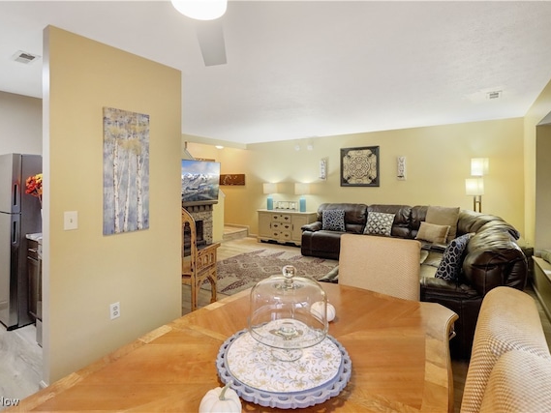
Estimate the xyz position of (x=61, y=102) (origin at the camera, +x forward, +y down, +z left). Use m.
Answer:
(1.93, -0.67, 1.37)

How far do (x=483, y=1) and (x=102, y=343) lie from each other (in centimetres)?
330

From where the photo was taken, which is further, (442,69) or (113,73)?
(442,69)

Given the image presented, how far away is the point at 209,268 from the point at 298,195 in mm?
4047

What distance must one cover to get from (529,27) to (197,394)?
9.22 feet

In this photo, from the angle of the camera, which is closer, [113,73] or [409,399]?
[409,399]

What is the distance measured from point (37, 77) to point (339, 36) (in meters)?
2.69

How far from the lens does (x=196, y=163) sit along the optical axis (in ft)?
18.9

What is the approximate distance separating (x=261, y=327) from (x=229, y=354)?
0.19 m

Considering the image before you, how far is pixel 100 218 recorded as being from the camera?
216cm

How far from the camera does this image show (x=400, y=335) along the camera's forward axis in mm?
1196

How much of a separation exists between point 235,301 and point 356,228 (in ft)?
14.3

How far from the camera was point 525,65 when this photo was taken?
260cm

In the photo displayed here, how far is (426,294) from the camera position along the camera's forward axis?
237 cm

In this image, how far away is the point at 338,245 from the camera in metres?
5.22

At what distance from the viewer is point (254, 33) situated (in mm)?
2031

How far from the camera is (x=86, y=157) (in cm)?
207

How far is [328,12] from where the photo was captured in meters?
1.78

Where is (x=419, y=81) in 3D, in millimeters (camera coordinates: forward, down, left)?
(2998, -1242, -1434)

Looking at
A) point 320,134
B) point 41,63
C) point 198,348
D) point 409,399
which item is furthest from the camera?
point 320,134

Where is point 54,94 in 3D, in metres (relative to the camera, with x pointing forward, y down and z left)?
(1.90, -0.71, 1.39)

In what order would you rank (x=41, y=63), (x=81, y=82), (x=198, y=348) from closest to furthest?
1. (x=198, y=348)
2. (x=81, y=82)
3. (x=41, y=63)

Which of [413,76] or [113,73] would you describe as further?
[413,76]
